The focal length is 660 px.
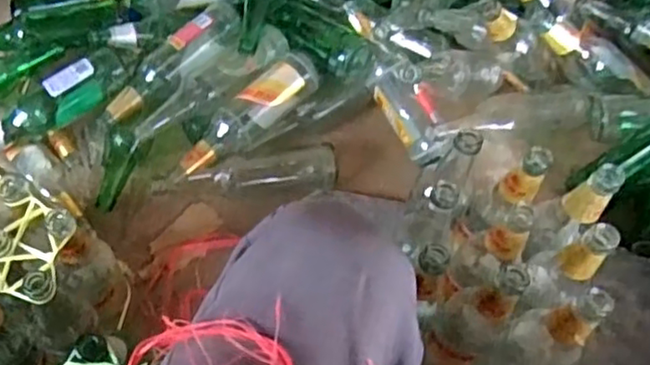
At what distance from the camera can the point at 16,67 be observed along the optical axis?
926 millimetres

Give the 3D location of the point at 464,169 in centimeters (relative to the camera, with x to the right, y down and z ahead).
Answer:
(19.7, -1.8, 98.0)

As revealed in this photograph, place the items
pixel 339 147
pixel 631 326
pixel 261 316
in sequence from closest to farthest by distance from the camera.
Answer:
pixel 261 316 → pixel 631 326 → pixel 339 147

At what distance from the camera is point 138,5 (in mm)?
992

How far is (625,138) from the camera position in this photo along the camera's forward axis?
950 millimetres

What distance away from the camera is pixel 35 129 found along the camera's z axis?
90.8cm

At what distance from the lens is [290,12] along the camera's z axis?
98.9 cm

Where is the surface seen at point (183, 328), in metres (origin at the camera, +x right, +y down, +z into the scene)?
(-0.084, 0.087, 0.382)

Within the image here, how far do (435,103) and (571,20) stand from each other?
8.65 inches

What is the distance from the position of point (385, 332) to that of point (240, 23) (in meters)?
0.653

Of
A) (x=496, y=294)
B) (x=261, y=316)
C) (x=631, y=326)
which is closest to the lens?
(x=261, y=316)

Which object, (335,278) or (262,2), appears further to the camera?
(262,2)

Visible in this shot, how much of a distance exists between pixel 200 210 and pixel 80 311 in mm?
300

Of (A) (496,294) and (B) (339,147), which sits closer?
(A) (496,294)

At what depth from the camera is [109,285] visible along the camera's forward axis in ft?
2.379

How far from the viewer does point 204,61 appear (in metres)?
0.938

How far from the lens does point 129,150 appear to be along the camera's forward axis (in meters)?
0.909

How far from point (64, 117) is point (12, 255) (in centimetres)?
34.2

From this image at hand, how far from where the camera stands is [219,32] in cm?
95.3

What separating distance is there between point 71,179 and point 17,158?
0.083 metres

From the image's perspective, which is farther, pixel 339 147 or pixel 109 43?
pixel 339 147

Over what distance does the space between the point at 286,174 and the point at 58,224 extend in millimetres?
356

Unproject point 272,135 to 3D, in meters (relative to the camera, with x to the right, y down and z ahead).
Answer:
(-0.077, -0.068, 0.946)
